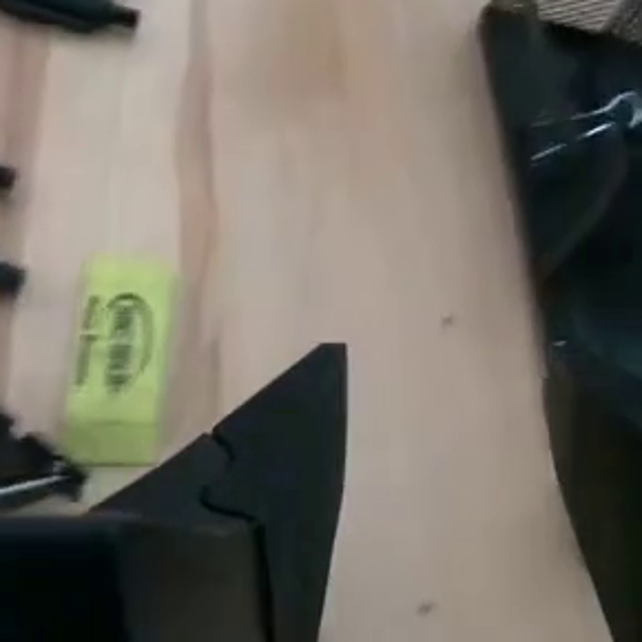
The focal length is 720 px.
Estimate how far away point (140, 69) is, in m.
0.22
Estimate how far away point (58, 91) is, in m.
0.20
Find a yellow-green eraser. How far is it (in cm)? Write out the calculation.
Location: (129, 297)
Endpoints: (108, 464), (129, 259)
Size in pixels = √((129 - 108)² + (464 - 259)²) = 206 px
Physical size ≈ 5.0 cm
Distance = focal length × physical size / size in pixels = 720 × 5.0 / 206 = 17.5 cm
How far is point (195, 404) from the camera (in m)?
0.17
